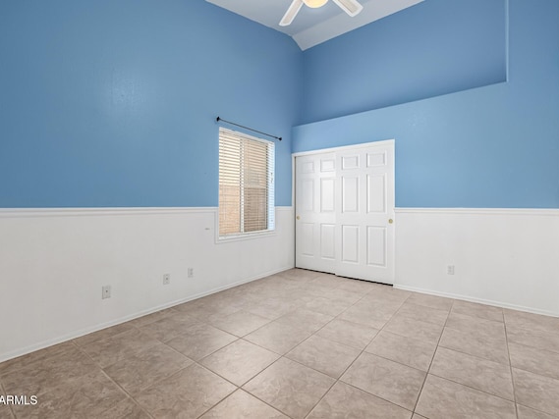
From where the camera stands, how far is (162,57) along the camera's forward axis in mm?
3093

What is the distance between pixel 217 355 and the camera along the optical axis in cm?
212

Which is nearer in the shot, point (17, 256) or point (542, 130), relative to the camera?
point (17, 256)

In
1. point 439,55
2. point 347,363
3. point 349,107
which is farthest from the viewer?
point 349,107

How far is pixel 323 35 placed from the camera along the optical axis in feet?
15.7

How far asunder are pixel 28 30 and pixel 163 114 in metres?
1.20

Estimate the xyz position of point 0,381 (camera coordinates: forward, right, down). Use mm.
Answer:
(1841, -1885, 1162)

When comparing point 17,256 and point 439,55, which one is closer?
point 17,256

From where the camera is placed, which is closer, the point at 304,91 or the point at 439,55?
the point at 439,55

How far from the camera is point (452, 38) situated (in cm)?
372

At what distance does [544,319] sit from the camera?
2.80 meters

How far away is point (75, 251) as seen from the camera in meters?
2.47

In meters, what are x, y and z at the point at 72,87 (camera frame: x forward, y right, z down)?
(2.43, -1.85, -1.09)

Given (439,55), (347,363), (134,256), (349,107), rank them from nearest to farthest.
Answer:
(347,363)
(134,256)
(439,55)
(349,107)

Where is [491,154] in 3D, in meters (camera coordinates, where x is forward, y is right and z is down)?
(3.17, 2.51, -0.65)

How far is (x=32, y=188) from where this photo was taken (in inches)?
88.5

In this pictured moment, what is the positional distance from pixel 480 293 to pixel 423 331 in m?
1.32

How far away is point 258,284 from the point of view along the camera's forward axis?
4.01m

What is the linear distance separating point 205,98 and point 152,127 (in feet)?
2.83

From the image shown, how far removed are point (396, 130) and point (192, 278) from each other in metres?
3.43

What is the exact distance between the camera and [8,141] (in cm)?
213

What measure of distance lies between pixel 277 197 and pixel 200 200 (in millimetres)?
1536

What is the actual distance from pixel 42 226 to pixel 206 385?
190cm
